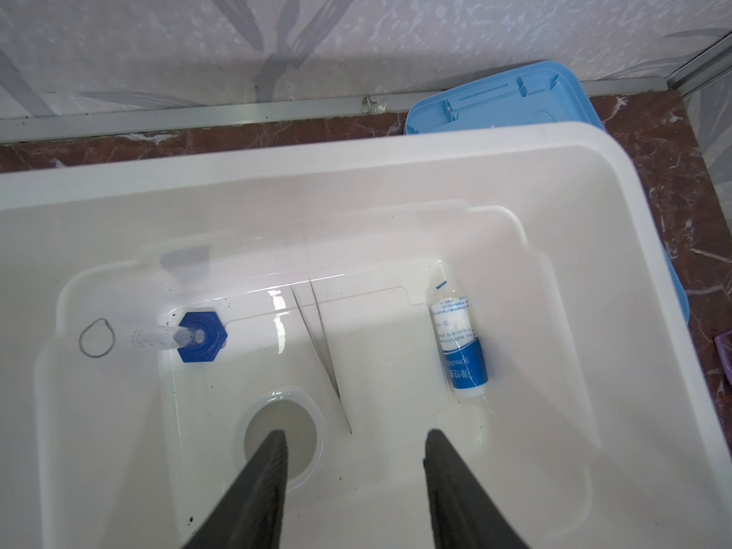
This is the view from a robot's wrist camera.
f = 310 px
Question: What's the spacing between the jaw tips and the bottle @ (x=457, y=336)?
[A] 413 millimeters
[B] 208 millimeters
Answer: B

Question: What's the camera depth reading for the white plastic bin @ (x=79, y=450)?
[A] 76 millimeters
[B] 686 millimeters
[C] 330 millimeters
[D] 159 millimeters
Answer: D

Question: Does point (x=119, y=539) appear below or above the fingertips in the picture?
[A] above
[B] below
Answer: B

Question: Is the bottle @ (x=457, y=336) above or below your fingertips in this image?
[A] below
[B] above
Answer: B

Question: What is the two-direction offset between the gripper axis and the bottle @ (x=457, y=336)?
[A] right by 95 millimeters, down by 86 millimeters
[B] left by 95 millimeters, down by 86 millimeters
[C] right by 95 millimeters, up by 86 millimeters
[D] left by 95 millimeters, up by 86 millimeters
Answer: A

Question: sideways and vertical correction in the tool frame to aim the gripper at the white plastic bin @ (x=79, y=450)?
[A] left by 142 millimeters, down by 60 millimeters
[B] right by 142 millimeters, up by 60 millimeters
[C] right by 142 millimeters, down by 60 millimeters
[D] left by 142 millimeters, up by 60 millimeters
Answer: A

